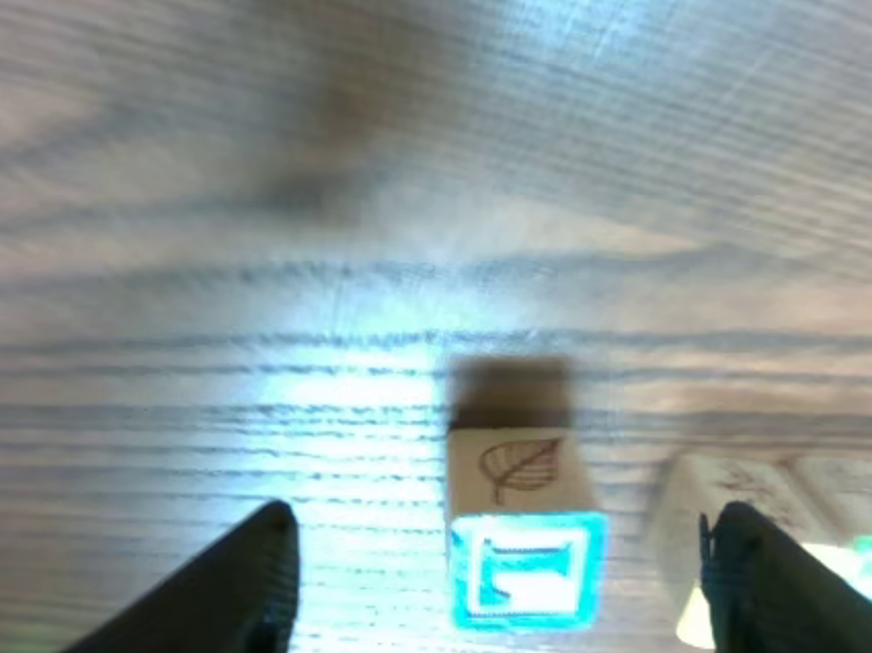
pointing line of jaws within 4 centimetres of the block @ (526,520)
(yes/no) yes
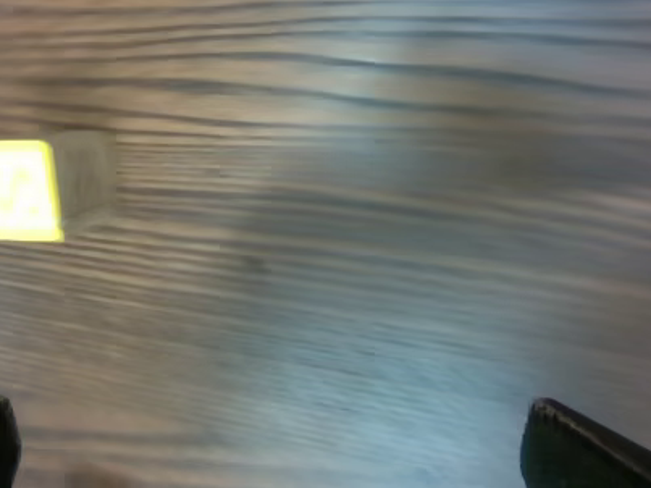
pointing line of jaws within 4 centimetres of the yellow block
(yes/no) no
